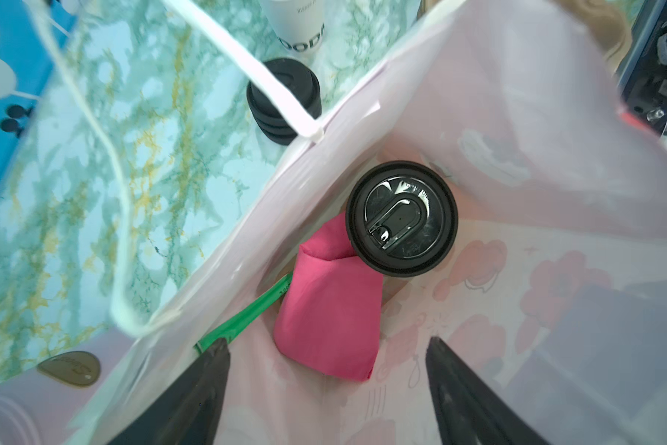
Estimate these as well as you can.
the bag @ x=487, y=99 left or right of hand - right
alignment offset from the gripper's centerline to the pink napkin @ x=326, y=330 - 0.3 cm right, 10.9 cm down
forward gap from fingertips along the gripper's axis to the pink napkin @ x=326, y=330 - 9.5 cm
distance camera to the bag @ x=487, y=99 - 10.6 cm
